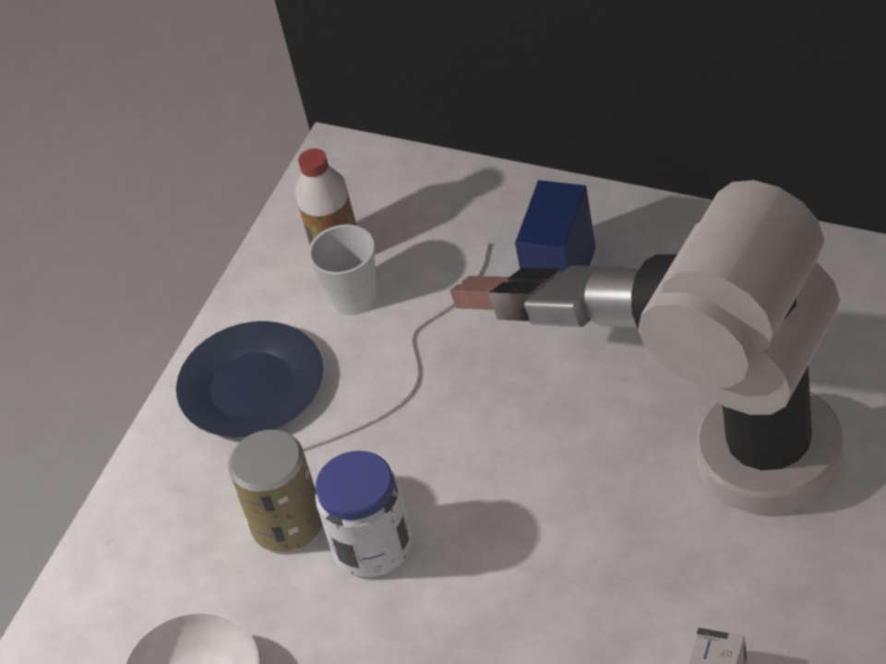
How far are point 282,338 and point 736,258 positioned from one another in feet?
2.032

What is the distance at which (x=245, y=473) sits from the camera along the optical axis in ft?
7.448

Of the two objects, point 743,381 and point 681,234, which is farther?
point 681,234

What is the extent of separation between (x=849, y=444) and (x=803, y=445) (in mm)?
76

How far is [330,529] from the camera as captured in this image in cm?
225.7

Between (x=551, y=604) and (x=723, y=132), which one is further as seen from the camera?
(x=723, y=132)

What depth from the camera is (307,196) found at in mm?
2500

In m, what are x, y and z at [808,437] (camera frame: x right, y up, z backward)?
(0.349, -0.101, -2.268)

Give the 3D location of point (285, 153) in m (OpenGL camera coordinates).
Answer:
(-0.248, 0.281, -3.733)

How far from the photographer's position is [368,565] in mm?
2284

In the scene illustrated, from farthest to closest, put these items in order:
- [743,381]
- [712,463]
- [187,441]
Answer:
[187,441] > [712,463] > [743,381]

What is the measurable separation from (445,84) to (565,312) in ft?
1.499

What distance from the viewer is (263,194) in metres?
3.682

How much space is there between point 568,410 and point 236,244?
1312 mm

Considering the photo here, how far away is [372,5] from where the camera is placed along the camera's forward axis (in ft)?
8.339

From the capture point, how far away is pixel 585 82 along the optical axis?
2.500 meters

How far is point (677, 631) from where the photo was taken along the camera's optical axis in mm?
2212

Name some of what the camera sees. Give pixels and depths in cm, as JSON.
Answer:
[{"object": "bottle", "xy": [321, 195], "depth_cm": 249.6}]
